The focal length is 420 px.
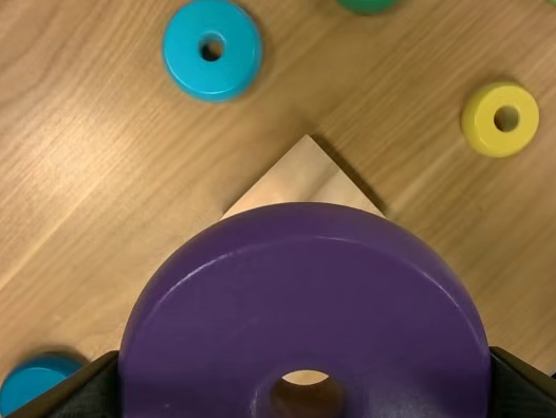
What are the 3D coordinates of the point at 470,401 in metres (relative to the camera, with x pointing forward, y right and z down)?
(0.076, 0.037, 0.037)

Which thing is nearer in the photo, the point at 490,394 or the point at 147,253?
the point at 490,394

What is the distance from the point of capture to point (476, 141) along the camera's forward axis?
0.900 feet

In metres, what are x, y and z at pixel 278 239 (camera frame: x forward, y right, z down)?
(0.071, 0.000, 0.005)

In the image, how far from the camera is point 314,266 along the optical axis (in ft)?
0.234

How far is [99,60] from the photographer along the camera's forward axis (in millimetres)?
283

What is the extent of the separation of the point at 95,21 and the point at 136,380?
27.1 centimetres

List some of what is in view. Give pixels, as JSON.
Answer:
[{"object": "purple ring", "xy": [304, 248]}]

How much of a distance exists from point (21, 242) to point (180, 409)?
27.8 cm

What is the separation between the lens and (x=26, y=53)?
0.927 ft

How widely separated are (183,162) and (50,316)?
15.3cm

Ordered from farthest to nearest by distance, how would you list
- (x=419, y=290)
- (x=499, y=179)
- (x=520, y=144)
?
(x=499, y=179) > (x=520, y=144) > (x=419, y=290)

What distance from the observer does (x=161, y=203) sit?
296 mm

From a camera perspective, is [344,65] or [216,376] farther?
[344,65]

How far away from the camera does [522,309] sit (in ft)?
0.995

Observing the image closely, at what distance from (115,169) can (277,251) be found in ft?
0.825

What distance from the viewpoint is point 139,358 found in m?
0.076

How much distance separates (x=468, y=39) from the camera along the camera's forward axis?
0.912ft
